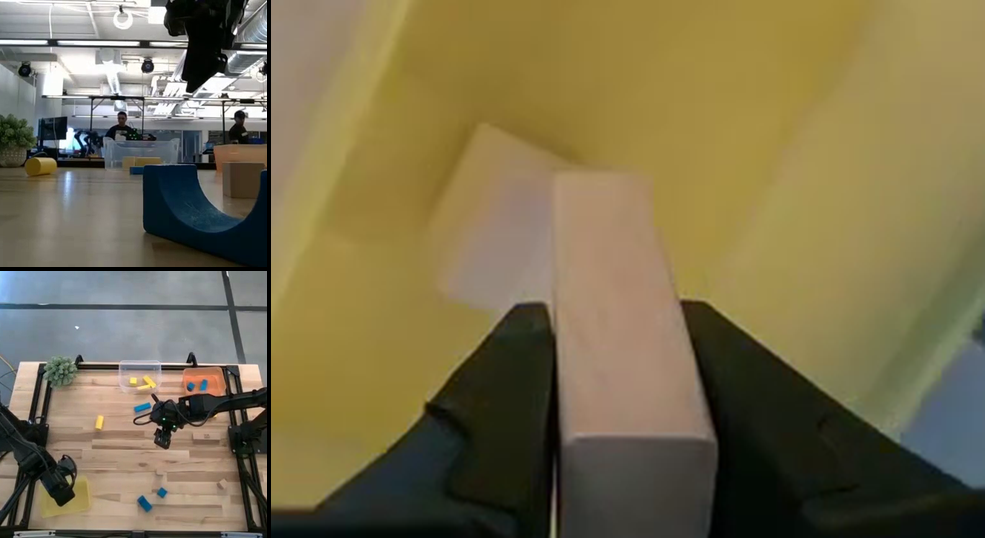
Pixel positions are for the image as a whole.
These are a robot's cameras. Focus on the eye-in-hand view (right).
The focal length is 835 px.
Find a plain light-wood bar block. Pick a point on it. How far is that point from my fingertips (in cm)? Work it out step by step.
Where the fingertips would meet: at (613, 349), depth ≈ 11.0 cm
Plain light-wood bar block: at (626, 387), depth ≈ 8.1 cm
Forward = object depth - fingertip depth = 8.1 - 11.0 = -2.9 cm
Right of the fingertips ≈ -0.1 cm
Down from the fingertips ≈ -0.1 cm
Straight-line distance = √(forward² + right² + down²) = √((-2.9)² + (-0.1)² + (-0.1)²) = 2.9 cm
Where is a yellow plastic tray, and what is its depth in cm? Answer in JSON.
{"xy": [942, 16], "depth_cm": 19.8}
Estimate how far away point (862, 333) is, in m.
0.19
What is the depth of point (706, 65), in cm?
20.1
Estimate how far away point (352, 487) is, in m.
0.06
